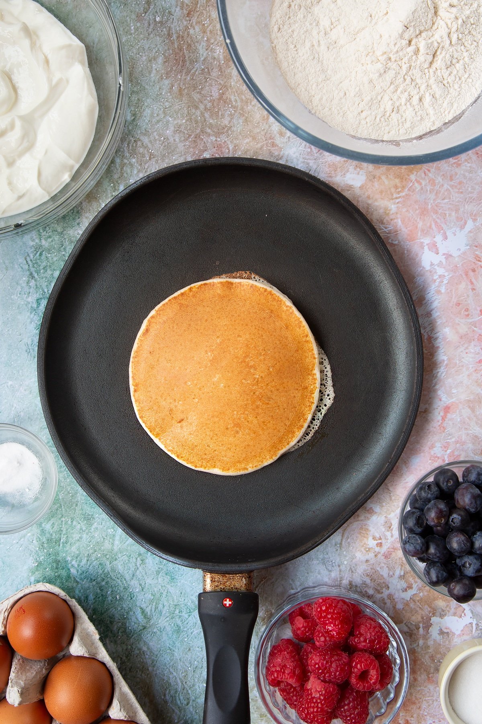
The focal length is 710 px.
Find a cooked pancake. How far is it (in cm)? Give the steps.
Position in the image: (225, 376)
Edge pixels: (215, 471), (236, 278)
Span in the image = sqrt((236 - 215)^2 + (471 - 278)^2) = 194 px
Physical span ≈ 12.3 cm
Depth = focal length * physical span / span in the image = 710 * 12.3 / 194 = 45.0 cm
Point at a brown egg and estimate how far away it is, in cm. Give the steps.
Position in the image: (39, 626)
Edge pixels: (18, 652), (61, 598)
Span in the image = sqrt((61 - 18)^2 + (652 - 598)^2) = 69 px
Physical span ≈ 4.3 cm
Depth = focal length * physical span / span in the image = 710 * 4.3 / 69 = 44.2 cm
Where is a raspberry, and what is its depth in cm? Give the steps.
Position in the image: (334, 617)
Edge pixels: (321, 598), (346, 636)
Span in the image = sqrt((346 - 321)^2 + (636 - 598)^2) = 45 px
Physical span ≈ 2.7 cm
Depth = focal length * physical span / span in the image = 710 * 2.7 / 45 = 42.6 cm
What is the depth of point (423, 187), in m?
0.460
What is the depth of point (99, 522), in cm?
48.4
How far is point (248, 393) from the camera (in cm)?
45.1
